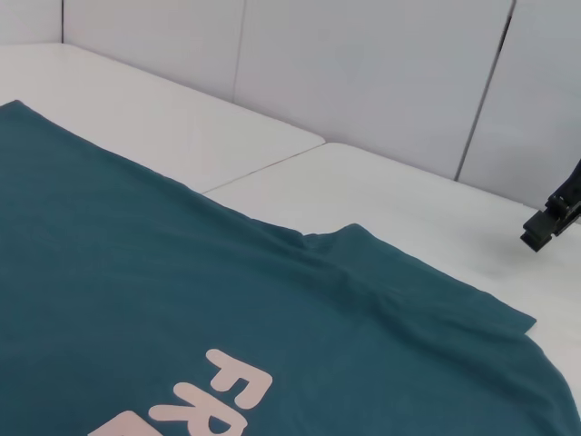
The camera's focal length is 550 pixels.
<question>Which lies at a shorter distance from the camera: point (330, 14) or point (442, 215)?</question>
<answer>Point (442, 215)</answer>
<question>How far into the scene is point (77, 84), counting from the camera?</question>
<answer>84.9 cm</answer>
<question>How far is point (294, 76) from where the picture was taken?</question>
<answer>86.1 cm</answer>
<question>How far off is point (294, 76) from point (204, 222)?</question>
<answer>42.2 cm</answer>
